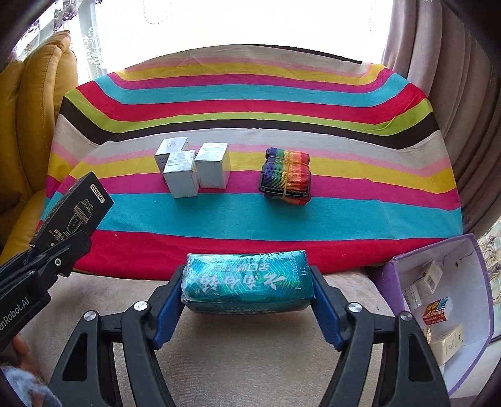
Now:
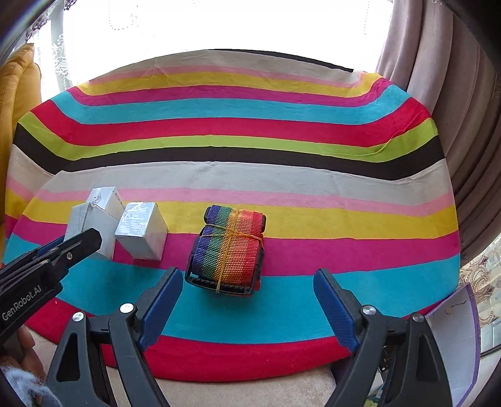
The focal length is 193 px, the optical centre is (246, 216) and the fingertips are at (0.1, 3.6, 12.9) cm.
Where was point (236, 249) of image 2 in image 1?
[294, 169]
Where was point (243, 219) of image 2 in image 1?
[295, 154]
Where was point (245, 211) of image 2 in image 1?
[294, 151]
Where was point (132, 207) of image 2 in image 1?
[208, 146]
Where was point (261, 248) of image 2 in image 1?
[309, 173]
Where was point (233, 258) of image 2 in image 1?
[293, 174]
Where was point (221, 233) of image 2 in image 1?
[281, 161]
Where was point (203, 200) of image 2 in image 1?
[256, 151]
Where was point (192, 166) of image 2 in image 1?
[241, 131]
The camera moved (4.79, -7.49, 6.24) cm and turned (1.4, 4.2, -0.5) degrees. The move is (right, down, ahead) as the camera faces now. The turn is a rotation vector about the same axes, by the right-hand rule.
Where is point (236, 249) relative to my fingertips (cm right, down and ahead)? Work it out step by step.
Same point in image 1: (294, 169)
Lens distortion: small
With the camera's turn undone = (294, 169) rotated by (-1.4, -4.2, 0.5) degrees = (279, 175)
Parallax in y = 175 - 249 = -74 px
Pixels from centre = 175 - 216 = -41 px
Depth = (focal length * move down - pixels from centre * move ahead) / parallax = (193 * (-7.49) - (-41) * 6.24) / (-74) = (-1445.57 - (-255.84)) / (-74) = -1189.73 / (-74) = 16.1 cm
Right of the camera = (x - centre x) * depth / focal length = (236 - 246) * 16.1 / 193 = -0.8 cm
Down from the camera = (y - centre y) * depth / focal length = (249 - 216) * 16.1 / 193 = 2.8 cm
From the fingertips = (right, down, depth) - fingertips = (-0.8, 2.8, 16.1) - (0.1, 3.6, 12.9) = (-0.9, -0.8, 3.2) cm
Between the fingers? no
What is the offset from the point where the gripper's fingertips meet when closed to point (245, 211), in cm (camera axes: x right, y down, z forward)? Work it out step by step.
Same point in image 1: (294, 151)
Lens distortion: too large to triangulate
Estimated depth: about 18.1 cm
Right of the camera = (x - centre x) * depth / focal length = (245 - 246) * 18.1 / 193 = -0.1 cm
Down from the camera = (y - centre y) * depth / focal length = (211 - 216) * 18.1 / 193 = -0.5 cm
From the fingertips = (right, down, depth) - fingertips = (-0.1, -0.5, 18.1) - (0.1, 3.6, 12.9) = (-0.2, -4.1, 5.2) cm
Between the fingers? no
